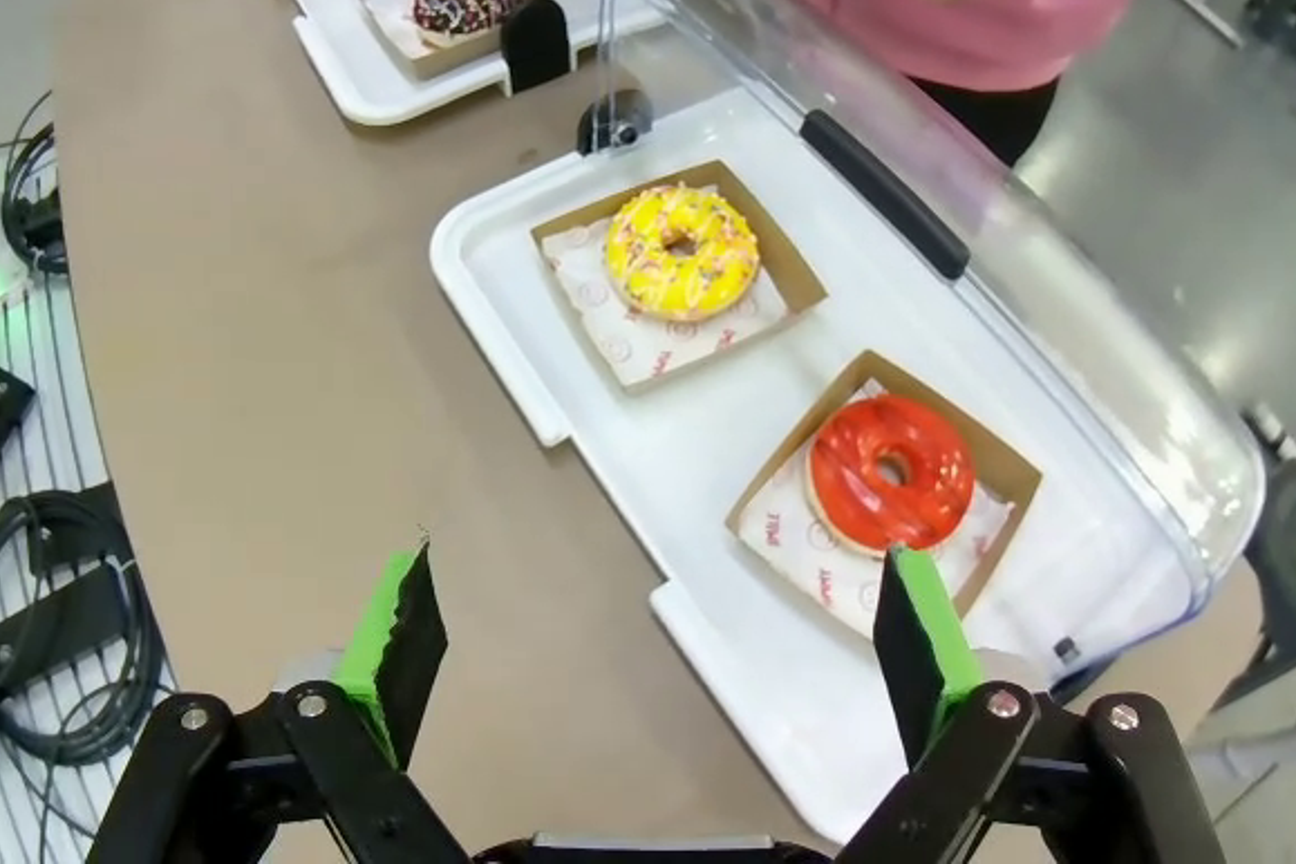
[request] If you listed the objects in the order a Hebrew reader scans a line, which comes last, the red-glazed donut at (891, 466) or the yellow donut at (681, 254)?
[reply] The yellow donut.
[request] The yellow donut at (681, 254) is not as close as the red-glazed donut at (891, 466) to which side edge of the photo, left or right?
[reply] Right.
